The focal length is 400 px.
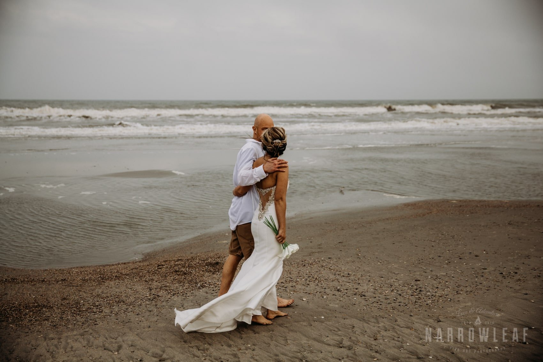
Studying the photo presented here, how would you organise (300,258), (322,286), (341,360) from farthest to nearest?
(300,258) > (322,286) > (341,360)

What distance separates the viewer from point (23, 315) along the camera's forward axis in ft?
12.5

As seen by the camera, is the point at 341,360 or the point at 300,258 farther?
the point at 300,258

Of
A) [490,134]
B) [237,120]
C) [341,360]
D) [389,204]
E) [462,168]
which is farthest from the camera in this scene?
[237,120]

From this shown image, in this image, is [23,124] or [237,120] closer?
[23,124]

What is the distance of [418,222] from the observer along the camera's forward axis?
23.0 ft

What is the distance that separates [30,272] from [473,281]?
545 cm

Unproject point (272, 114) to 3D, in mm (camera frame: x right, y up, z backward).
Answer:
(162, 7441, -45312)

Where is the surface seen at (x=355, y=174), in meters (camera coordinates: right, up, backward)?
(2.49, 0.20, -11.90)

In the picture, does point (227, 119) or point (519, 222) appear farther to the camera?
point (227, 119)

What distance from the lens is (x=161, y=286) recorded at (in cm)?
458

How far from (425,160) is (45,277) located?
41.6 feet

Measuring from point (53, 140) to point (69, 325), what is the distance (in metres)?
18.7

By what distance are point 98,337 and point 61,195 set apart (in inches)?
266

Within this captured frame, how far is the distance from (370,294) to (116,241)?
428cm

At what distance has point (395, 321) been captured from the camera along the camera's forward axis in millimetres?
3658

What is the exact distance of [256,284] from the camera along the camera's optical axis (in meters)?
3.47

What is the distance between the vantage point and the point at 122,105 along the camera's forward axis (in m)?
60.3

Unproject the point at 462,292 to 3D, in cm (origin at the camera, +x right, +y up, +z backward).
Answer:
(202, -117, -425)

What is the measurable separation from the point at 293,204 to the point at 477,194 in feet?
14.6

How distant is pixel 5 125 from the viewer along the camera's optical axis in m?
27.2

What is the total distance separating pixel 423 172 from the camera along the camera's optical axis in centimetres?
1220

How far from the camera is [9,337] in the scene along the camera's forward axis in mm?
3383
